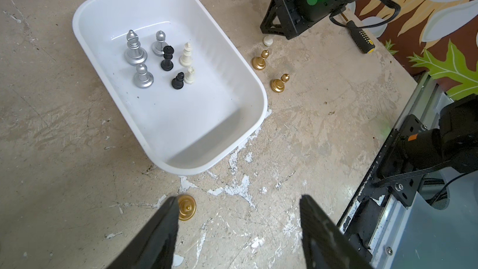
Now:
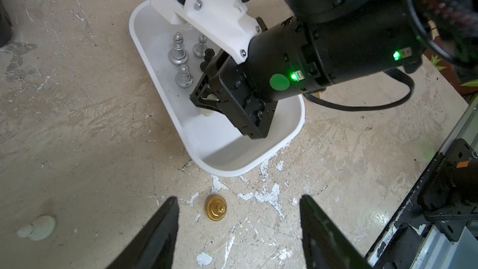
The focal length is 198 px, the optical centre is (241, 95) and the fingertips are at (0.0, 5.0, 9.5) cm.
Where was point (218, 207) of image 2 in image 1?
[185, 206]
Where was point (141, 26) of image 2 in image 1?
[89, 26]
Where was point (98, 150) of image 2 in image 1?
[47, 163]
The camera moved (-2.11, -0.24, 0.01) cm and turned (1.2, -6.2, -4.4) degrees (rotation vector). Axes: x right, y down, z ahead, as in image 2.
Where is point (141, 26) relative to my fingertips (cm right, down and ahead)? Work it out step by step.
In image 1: (89, 26)
Lens distortion: small, but non-square pixels can throw off triangulation
Estimated depth ≈ 26.9 cm
Right of the camera ≈ -13.6 cm
Down from the camera ≈ -8.8 cm
Offset = (right, down, depth) - fingertips = (-13.6, -8.8, 26.9) - (0.0, 5.0, 9.5) = (-13.6, -13.8, 17.4) cm
Between the fingers? no
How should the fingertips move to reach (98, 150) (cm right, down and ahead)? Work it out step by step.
In image 1: (47, 163)
Lens distortion: small
Corrected for the turn = (47, 163) rotated by (-1.2, 6.2, 4.4) degrees = (80, 148)
Disparity in x = 80 - 98 = -18 px
Pixels from centre = 80 - 241 = -161 px
Depth = (focal length · move right - pixels from centre · move ahead) / disparity = (198 · (-2.11) - (-161) · 0.01) / (-18) = (-417.78 - (-1.61)) / (-18) = -416.17 / (-18) = 23.1 cm
Right of the camera ≈ -16.8 cm
Down from the camera ≈ 6.0 cm
Offset = (right, down, depth) - fingertips = (-16.8, 6.0, 23.1) - (0.0, 5.0, 9.5) = (-16.8, 1.0, 13.6) cm
Between the fingers? no
